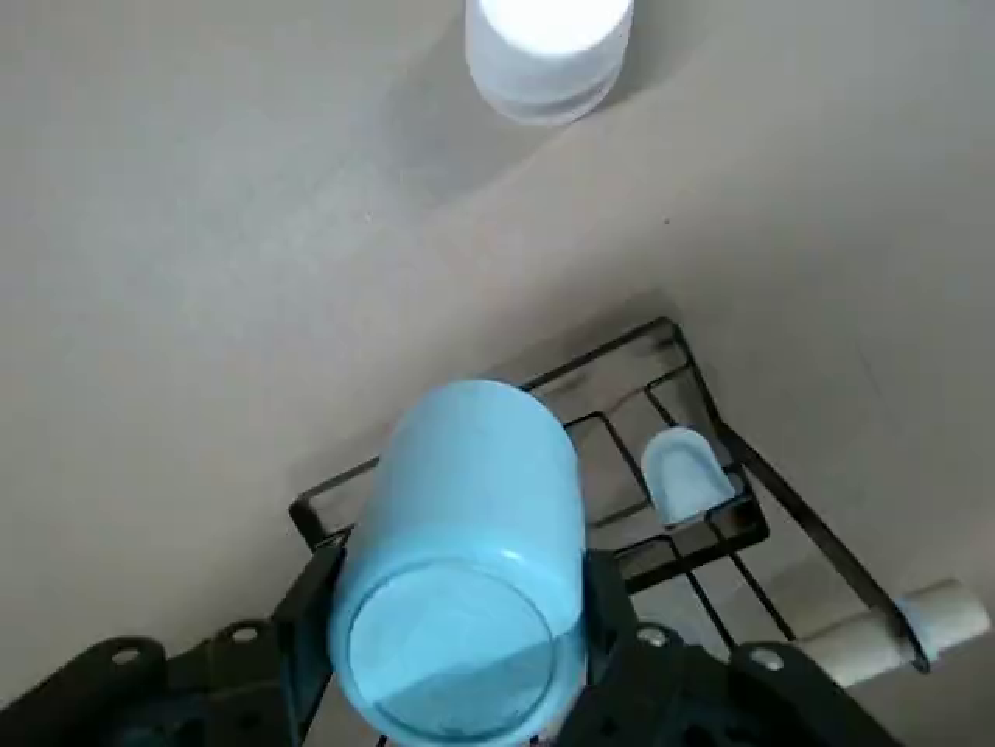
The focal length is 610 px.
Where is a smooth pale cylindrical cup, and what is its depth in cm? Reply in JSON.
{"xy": [457, 634], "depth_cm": 11.7}
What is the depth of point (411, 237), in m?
0.30
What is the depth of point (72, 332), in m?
0.32
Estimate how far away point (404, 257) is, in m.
0.30
